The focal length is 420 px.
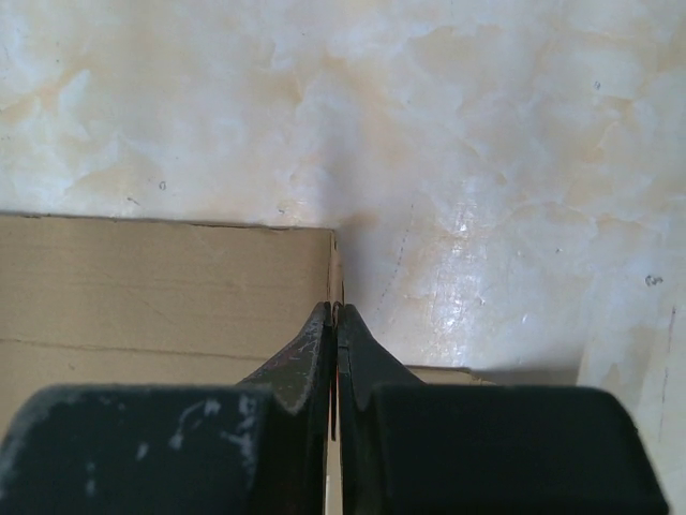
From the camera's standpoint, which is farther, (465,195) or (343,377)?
(465,195)

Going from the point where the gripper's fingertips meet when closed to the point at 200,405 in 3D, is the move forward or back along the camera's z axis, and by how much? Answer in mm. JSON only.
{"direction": "back", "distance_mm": 116}

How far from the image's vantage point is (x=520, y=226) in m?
0.17

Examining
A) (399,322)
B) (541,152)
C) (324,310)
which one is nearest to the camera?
(324,310)

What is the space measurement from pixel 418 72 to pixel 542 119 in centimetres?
5.0

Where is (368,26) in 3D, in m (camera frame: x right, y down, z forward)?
(0.009, -0.085, 0.151)

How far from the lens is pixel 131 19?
15.3 centimetres

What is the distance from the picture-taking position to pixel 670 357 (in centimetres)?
18.0

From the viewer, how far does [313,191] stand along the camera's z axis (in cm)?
16.7

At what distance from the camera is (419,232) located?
0.17 metres

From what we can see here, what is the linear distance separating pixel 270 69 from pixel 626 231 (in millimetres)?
153

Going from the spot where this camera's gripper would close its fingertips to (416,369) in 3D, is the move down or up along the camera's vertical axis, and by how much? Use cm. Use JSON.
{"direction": "down", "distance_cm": 2.8}

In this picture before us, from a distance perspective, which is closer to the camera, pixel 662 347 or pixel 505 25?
pixel 505 25

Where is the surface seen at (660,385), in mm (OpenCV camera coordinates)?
(141, 55, 184)

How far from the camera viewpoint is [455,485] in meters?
0.03

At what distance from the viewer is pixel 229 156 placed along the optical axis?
0.17m

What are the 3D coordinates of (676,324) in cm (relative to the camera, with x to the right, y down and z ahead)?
(14.2, 2.7, 17.6)

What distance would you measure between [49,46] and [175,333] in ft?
0.40

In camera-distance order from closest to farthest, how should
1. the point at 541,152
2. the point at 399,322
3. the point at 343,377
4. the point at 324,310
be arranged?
the point at 343,377 → the point at 324,310 → the point at 541,152 → the point at 399,322

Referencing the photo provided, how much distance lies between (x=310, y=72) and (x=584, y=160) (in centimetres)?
11.0

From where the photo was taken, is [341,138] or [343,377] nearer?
[343,377]

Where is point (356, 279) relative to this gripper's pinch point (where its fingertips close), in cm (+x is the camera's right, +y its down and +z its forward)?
(0.9, -1.2, 2.7)

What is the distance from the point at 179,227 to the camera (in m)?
0.17

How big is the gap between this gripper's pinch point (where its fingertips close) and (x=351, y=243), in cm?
3.7

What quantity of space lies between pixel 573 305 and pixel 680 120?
0.08m

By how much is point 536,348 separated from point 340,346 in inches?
4.58

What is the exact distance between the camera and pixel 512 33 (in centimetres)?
15.0
